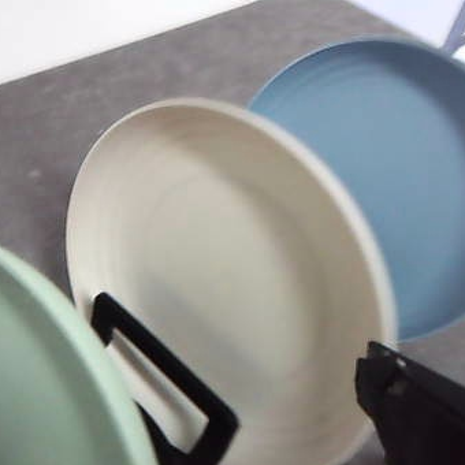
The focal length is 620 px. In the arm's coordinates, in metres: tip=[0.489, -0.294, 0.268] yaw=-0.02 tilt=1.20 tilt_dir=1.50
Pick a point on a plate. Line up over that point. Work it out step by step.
Plate: pixel (215, 226)
Where the gripper would land: below the picture
Gap right in the picture ≈ 0.047 m
Gap up in the picture ≈ 0.174 m
Picture right, in the arm's axes = (cos(yaw), sin(yaw)) = (cos(-0.02), sin(-0.02)) = (1.000, -0.020)
Picture up, in the arm's axes = (-sin(yaw), cos(yaw)) = (0.020, 1.000)
Move = gap right · picture right + gap up · picture up = 0.047 · (1.000, -0.020) + 0.174 · (0.020, 1.000) = (0.050, 0.173) m
Goal = tip + move = (0.489, -0.294) + (0.050, 0.173) = (0.539, -0.121) m
Length of the move = √(0.050² + 0.173²) = 0.180 m
Lined up before the move (within 0.02 m)? 0.180 ≥ 0.02, so no
